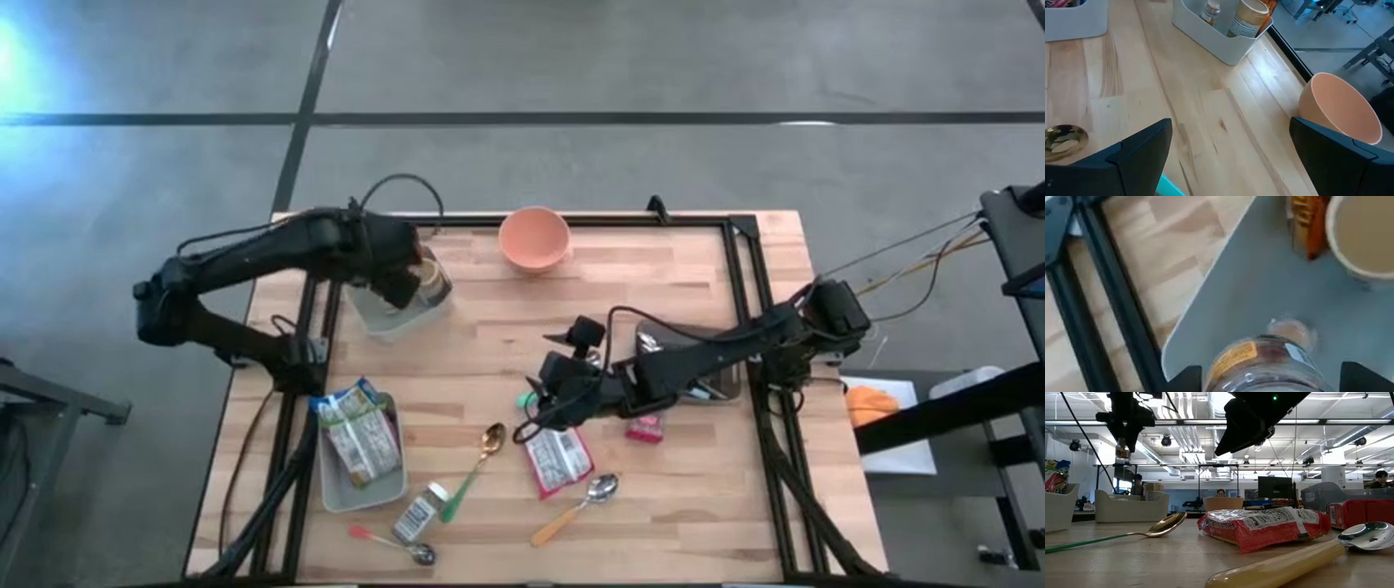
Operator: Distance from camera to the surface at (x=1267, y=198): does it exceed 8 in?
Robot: Yes
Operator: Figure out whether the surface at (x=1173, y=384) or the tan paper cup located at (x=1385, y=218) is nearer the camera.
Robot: The surface at (x=1173, y=384)
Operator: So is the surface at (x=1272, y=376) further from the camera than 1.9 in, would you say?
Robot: Yes
